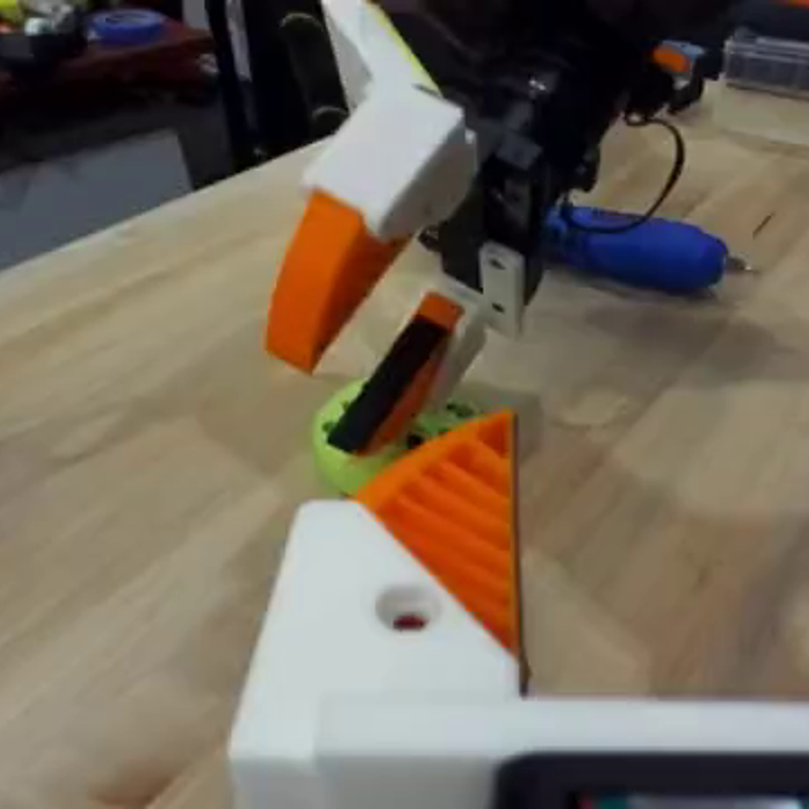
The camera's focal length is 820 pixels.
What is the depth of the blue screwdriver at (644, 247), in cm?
55.9
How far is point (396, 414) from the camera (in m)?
0.377
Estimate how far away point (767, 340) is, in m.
0.528
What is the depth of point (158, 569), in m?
0.370
